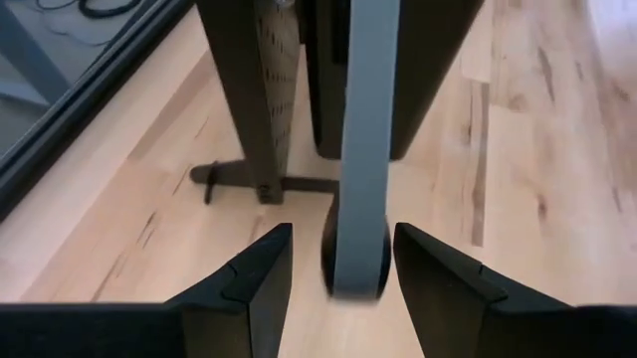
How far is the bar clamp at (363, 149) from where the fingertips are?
about 0.044 m

